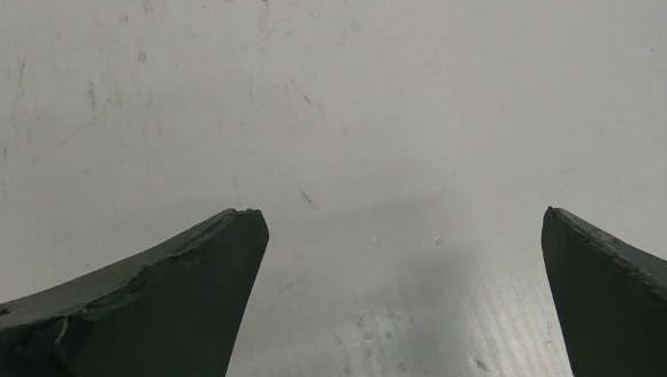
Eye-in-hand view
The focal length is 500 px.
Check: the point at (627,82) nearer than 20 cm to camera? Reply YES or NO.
NO
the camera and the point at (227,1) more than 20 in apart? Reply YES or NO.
NO
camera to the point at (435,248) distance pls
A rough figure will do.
21 cm
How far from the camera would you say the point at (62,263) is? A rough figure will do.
21 cm
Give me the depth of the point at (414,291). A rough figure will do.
21 cm
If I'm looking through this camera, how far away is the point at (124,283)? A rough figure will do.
9 cm
